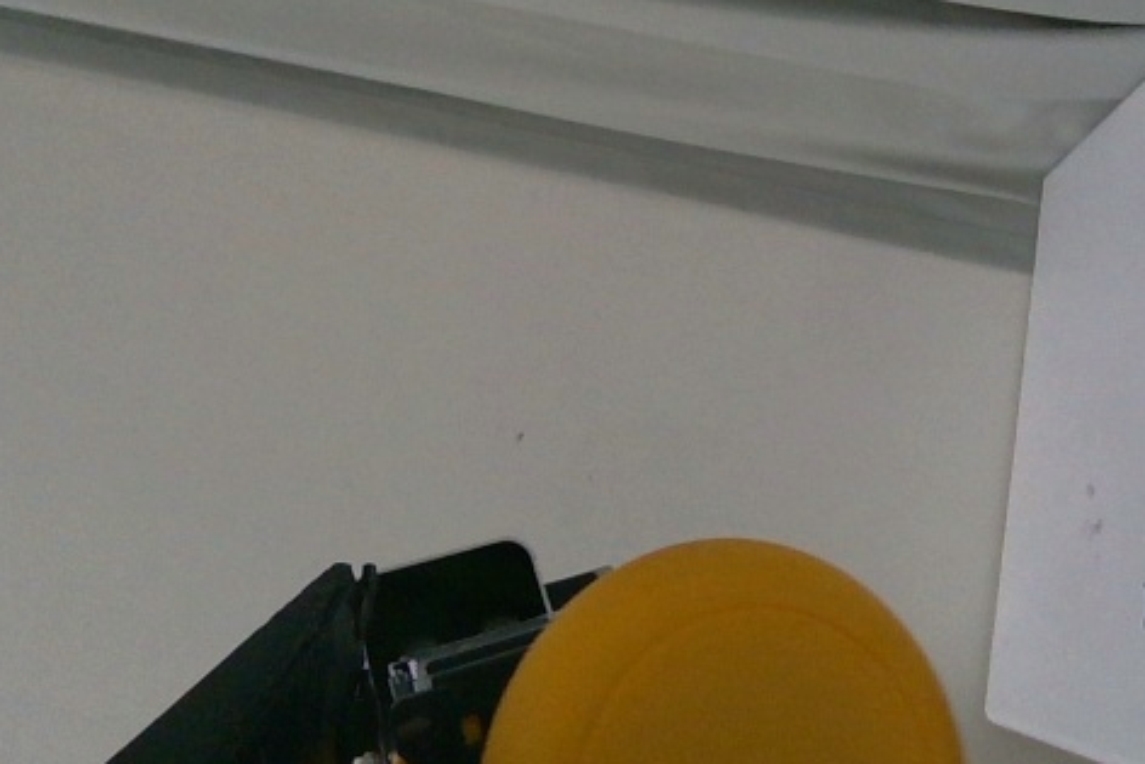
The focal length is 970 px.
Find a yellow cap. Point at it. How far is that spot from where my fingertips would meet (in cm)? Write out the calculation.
Where the fingertips would meet: at (717, 568), depth ≈ 10.0 cm
Yellow cap: at (724, 745), depth ≈ 7.1 cm
Forward = object depth − fingertip depth = 7.1 − 10.0 = -2.9 cm
Right of the fingertips ≈ -0.2 cm
Down from the fingertips ≈ 0.7 cm
Total distance = √(forward² + right² + down²) = √((-2.9)² + (-0.2)² + 0.7²) = 3.0 cm
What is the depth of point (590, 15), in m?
0.687
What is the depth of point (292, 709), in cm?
8.1
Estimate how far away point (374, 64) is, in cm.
83.3
